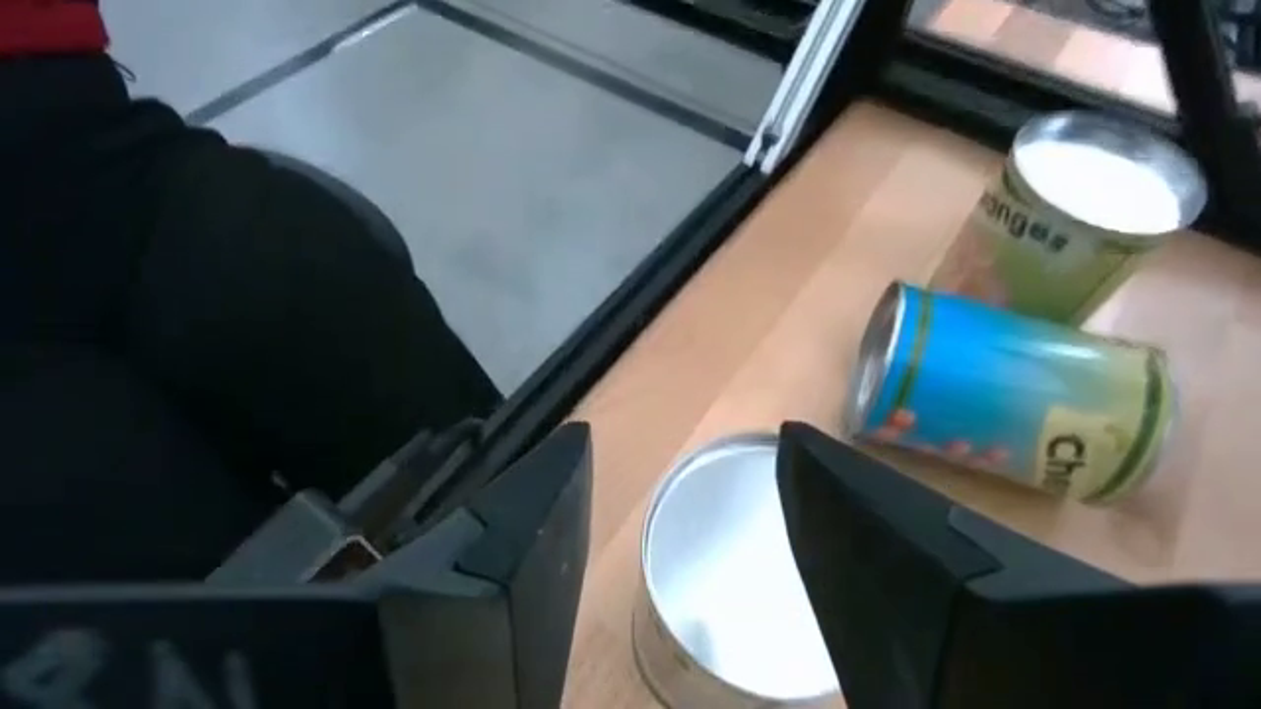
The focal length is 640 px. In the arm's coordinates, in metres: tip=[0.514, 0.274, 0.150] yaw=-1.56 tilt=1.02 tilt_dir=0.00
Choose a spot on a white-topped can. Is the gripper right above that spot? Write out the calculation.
White-topped can: pixel (739, 580)
Going straight down, the gripper lands at: (669, 571)
Gap right in the image ~ 0.017 m
Gap up in the image ~ -0.002 m
Image right, in the arm's axes = (cos(yaw), sin(yaw)) = (cos(-1.56), sin(-1.56)) = (0.011, -1.000)
Image up, in the arm's axes = (-sin(yaw), cos(yaw)) = (1.000, 0.011)
Move = gap right * image right + gap up * image up = 0.017 * (0.011, -1.000) + (-0.002) * (1.000, 0.011) = (-0.002, -0.017) m
Target = tip + move = (0.514, 0.274) + (-0.002, -0.017) = (0.512, 0.257) m
Distance to move = sqrt((-0.002)**2 + (-0.017)**2) = 0.017 m
Lined up (within 0.02 m)? 0.017 < 0.02, so yes
